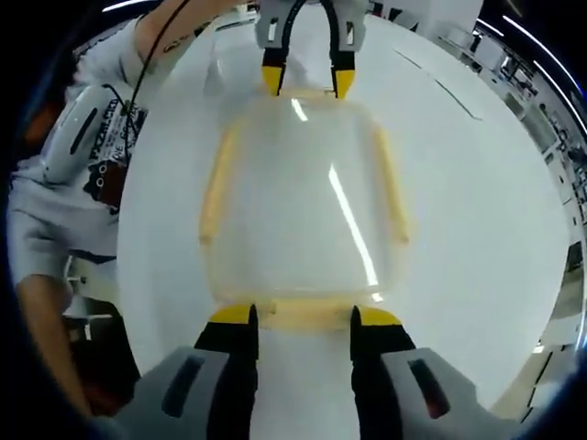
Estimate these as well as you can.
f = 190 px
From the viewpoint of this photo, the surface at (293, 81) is 0.208 meters away.
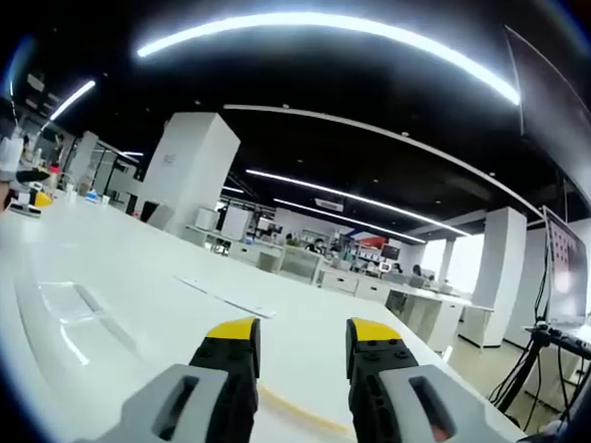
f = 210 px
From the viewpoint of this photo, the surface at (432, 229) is 4.283 meters away.
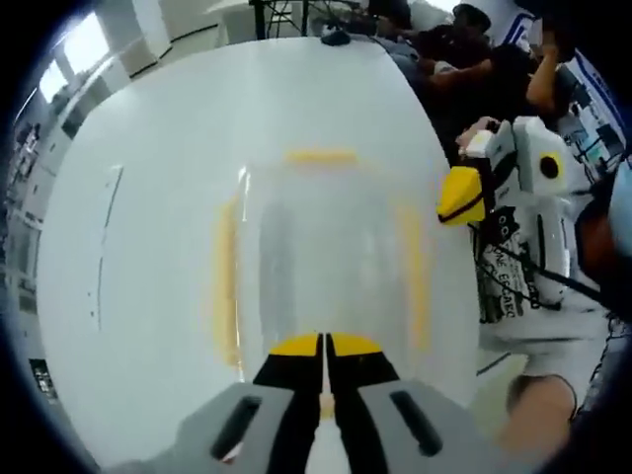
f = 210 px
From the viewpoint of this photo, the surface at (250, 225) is 0.221 meters away.
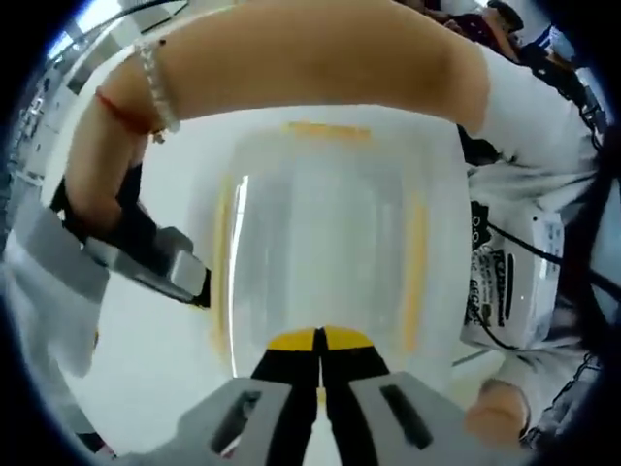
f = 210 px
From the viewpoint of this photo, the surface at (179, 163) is 0.205 meters away.
